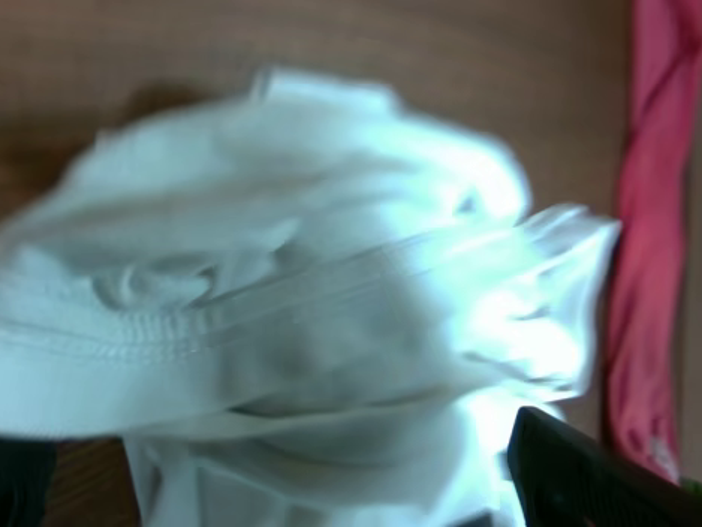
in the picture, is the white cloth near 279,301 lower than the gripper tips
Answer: No.
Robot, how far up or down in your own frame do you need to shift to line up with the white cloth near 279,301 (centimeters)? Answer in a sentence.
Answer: Seen from the wrist camera, the white cloth near 279,301 sits off the gripper axis vertically, at 1.9 cm up.
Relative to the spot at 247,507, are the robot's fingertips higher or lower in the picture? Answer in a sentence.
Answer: In the picture, the robot's fingertips appear higher than the spot at 247,507.
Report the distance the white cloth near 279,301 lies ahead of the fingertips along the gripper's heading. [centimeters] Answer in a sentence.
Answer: The along-axis distance from the fingertips to the white cloth near 279,301 works out to 1.7 cm.
